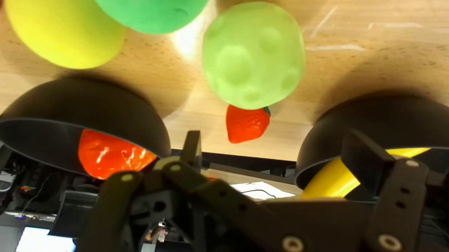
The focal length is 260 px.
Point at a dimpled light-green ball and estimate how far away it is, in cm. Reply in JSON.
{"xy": [253, 56], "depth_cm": 13.2}
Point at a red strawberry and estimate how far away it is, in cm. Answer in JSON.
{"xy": [247, 123], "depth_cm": 23.3}
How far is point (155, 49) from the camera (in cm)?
20.7
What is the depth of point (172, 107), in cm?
28.8
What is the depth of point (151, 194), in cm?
10.2
